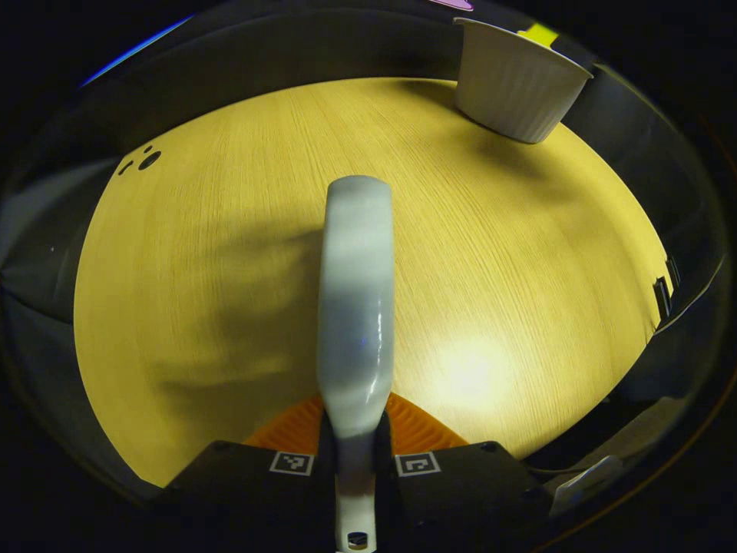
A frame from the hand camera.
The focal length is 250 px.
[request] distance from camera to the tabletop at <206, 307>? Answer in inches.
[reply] 6.9
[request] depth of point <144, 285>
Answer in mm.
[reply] 178
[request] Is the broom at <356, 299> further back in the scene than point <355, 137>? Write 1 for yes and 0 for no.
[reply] 0
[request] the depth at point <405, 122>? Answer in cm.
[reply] 25.7
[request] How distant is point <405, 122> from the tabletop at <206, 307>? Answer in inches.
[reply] 12.9
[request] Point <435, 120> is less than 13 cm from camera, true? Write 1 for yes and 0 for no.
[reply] 0
